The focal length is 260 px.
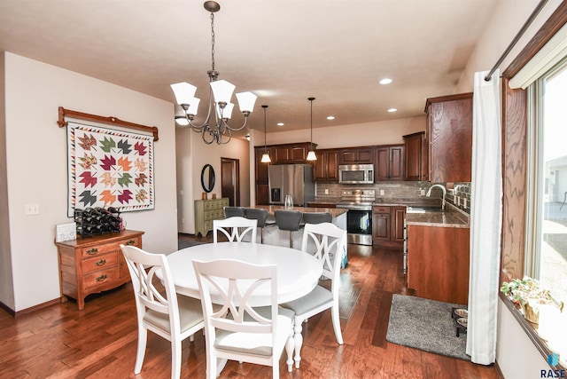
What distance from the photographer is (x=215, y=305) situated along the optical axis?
2.11 metres

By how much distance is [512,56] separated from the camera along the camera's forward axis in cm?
171

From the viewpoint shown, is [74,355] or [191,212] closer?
[74,355]

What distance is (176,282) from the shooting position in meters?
1.66

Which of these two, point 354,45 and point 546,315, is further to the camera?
point 354,45

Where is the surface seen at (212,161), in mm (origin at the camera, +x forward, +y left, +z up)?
(6762, 1824, 702)

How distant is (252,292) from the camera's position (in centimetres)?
148

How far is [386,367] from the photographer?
1.86 m

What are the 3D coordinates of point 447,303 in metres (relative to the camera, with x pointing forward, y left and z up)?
(2.78, -1.73, -1.19)

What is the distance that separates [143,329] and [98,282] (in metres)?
1.50

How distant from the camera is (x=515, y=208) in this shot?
1.70 m

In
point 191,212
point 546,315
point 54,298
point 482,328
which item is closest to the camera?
point 546,315

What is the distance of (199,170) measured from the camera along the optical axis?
639cm

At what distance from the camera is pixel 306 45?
8.25ft

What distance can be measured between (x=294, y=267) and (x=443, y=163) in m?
1.76

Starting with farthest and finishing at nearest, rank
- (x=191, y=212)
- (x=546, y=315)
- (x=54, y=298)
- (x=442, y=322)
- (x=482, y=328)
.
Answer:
(x=191, y=212) > (x=54, y=298) > (x=442, y=322) > (x=482, y=328) > (x=546, y=315)

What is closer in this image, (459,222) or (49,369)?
(49,369)

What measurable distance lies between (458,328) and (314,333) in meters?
1.19

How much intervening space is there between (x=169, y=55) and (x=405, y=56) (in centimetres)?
242

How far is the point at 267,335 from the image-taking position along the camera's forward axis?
4.99 feet

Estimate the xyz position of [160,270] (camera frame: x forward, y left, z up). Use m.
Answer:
(1.65, 0.77, -0.50)

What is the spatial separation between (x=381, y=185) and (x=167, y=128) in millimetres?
4336

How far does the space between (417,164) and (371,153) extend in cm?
92
